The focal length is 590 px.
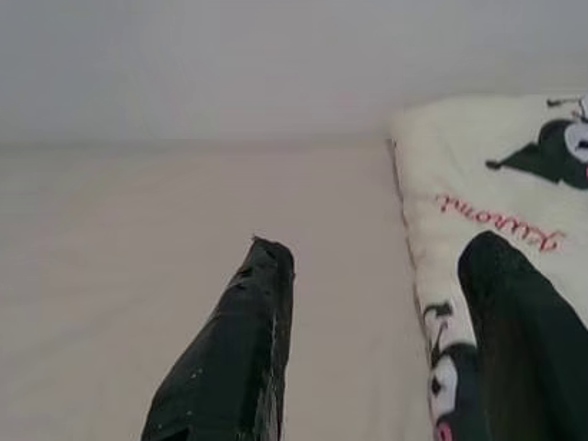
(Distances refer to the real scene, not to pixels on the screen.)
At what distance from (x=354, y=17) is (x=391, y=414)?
53.6 centimetres

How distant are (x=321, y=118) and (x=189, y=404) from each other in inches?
33.41

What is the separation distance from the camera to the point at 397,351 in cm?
58.8

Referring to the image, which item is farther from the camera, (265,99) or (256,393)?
(265,99)

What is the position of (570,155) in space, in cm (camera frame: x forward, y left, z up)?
(72.0, -34.8, 8.2)

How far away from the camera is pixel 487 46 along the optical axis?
0.830m

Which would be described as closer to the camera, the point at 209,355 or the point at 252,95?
the point at 209,355

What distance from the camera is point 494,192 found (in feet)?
2.233

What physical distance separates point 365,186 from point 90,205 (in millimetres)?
378

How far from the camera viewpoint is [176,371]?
0.241ft

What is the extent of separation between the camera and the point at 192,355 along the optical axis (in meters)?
0.074

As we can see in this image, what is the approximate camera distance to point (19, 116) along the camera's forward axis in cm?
90.1

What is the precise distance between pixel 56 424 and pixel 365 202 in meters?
0.440

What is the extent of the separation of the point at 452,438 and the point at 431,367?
3.40 inches

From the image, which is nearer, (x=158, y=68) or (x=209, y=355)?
(x=209, y=355)

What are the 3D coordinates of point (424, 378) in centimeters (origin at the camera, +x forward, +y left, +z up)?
(56.0, -12.5, -15.1)

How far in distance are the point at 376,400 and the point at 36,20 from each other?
2.236 feet

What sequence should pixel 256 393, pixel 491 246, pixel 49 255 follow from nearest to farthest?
1. pixel 256 393
2. pixel 491 246
3. pixel 49 255

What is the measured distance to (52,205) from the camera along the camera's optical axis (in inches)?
32.14

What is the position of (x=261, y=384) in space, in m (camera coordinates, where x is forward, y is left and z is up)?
(0.069, 0.004, -0.019)

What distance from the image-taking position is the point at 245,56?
32.98 inches

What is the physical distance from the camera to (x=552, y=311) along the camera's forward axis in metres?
0.078

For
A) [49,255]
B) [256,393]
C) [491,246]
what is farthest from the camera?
[49,255]
